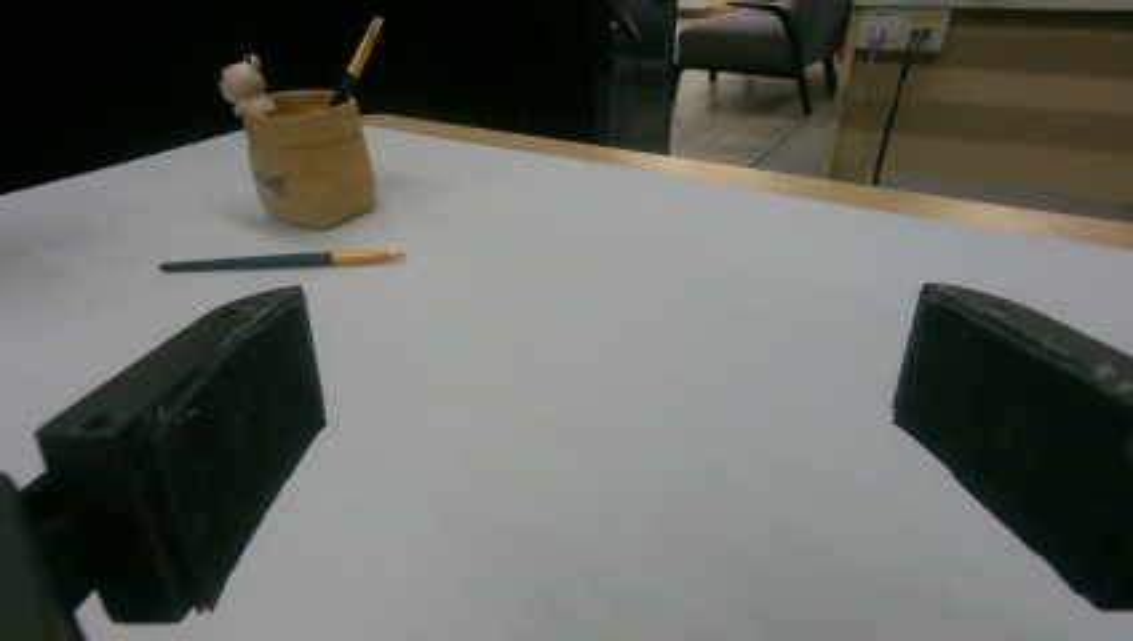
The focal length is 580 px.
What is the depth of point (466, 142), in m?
0.564
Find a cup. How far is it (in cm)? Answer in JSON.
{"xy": [308, 153], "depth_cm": 36.7}
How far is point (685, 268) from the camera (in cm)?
32.8
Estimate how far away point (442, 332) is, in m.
0.286
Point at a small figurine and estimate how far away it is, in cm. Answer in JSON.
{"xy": [241, 78], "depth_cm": 36.3}
